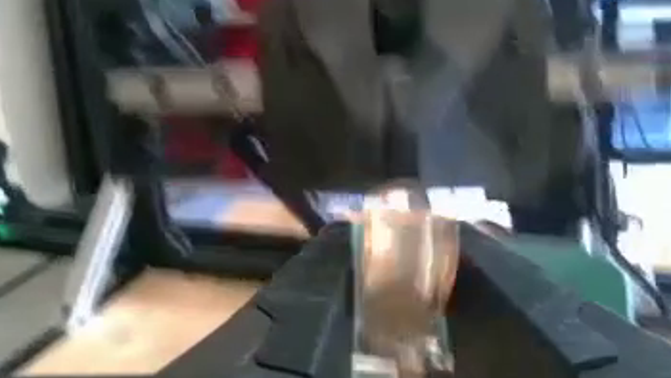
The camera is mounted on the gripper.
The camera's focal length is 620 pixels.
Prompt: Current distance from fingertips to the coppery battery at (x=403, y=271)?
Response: Close to 1.6 cm.

